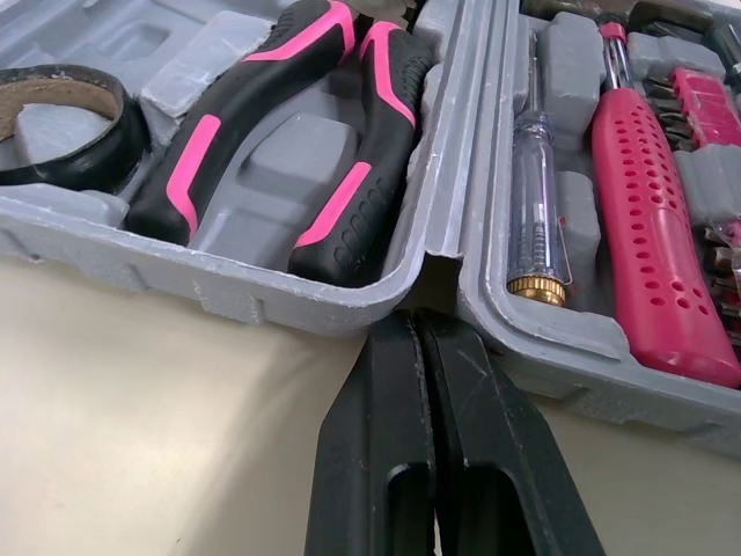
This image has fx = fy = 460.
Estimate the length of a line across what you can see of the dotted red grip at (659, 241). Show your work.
True size ≈ 2.0 cm
Edge pixels: (611, 258), (690, 232)
Size in the image = √((690 - 611)² + (258 - 232)²) = 83 px
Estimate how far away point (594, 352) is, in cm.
8.0
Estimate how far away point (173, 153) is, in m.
0.093
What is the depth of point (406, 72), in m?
0.125
